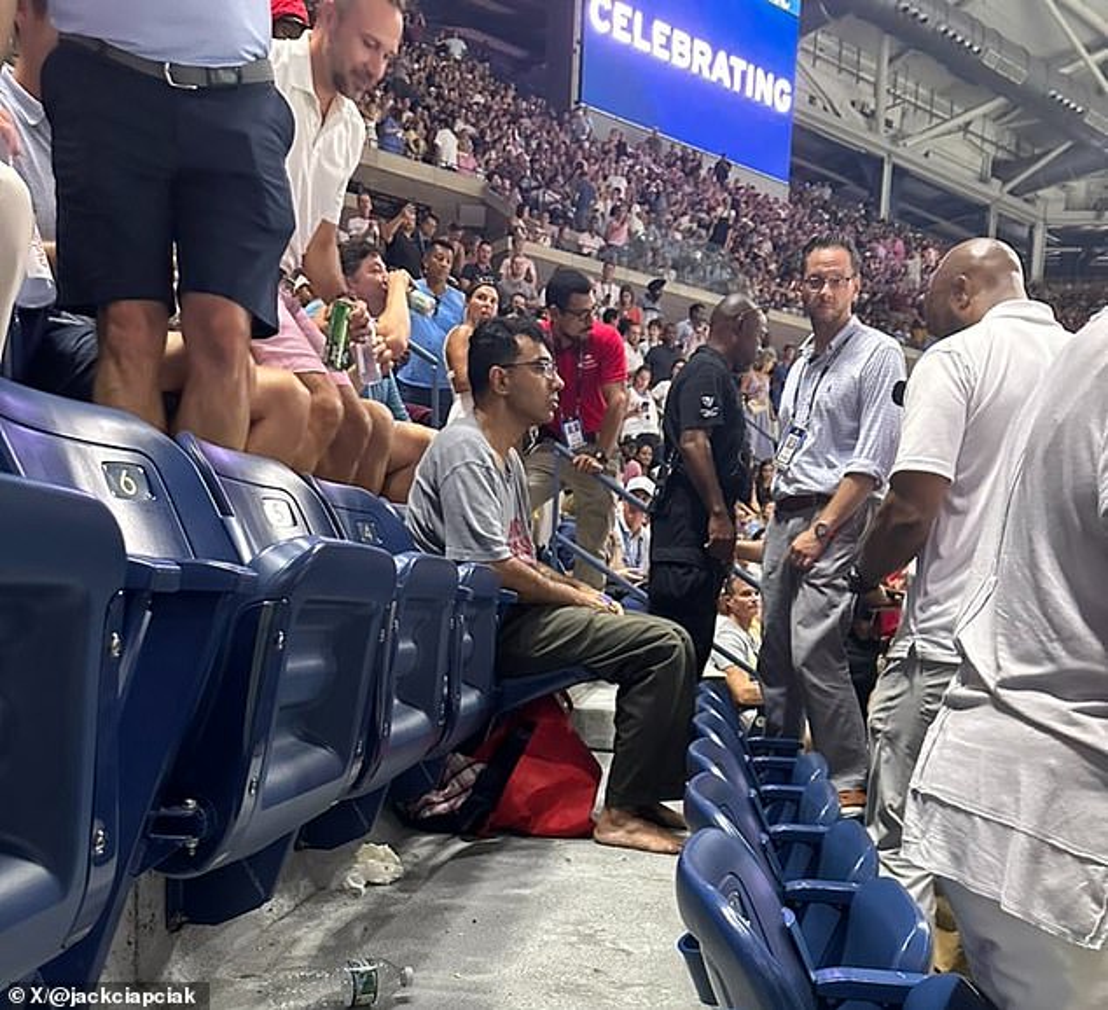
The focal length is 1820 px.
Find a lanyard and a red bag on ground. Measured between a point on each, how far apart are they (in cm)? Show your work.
Lanyard: pixel (817, 385), depth ≈ 479.8 cm
Red bag on ground: pixel (544, 774), depth ≈ 442.6 cm
Difference in the image plane ≈ 120.8 cm
Depth difference = 479.8 − 442.6 = 37.2 cm
Total distance = √(difference in the image plane² + depth difference²) = √(120.8² + 37.2²) = 126.4 cm
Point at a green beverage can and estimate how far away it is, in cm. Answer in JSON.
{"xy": [338, 336], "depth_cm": 443.0}
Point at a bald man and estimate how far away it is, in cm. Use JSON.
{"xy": [946, 502], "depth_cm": 382.7}
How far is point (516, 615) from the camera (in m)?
4.544
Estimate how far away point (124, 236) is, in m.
3.450
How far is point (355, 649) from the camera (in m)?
3.151
